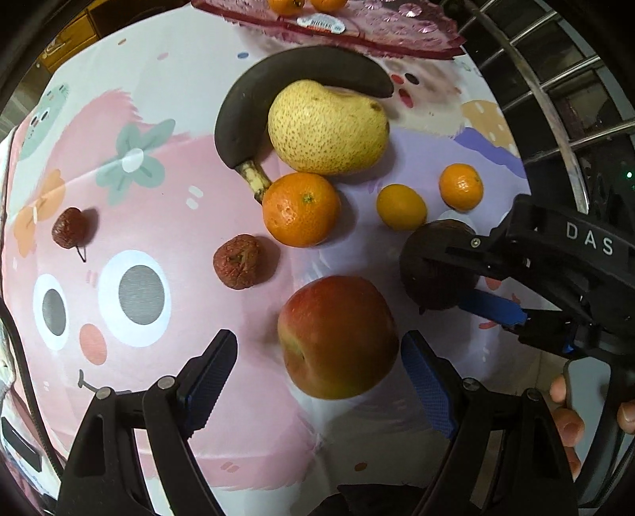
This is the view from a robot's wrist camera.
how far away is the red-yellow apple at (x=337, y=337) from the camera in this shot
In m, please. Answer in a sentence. The red-yellow apple at (x=337, y=337) lies at roughly 0.10 meters from the camera.
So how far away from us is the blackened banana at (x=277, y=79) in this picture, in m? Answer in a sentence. From where the picture was taken, the blackened banana at (x=277, y=79) is about 0.11 meters away.
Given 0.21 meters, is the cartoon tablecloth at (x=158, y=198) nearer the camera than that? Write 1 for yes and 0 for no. 1
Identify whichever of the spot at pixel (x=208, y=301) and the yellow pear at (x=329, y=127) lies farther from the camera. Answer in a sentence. Of the two, the spot at pixel (x=208, y=301) and the yellow pear at (x=329, y=127), the farther is the spot at pixel (x=208, y=301).
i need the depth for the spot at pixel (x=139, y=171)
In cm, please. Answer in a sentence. Seen from the camera, the spot at pixel (x=139, y=171) lies at a depth of 14 centimeters.
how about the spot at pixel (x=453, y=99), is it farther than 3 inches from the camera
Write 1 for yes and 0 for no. 1
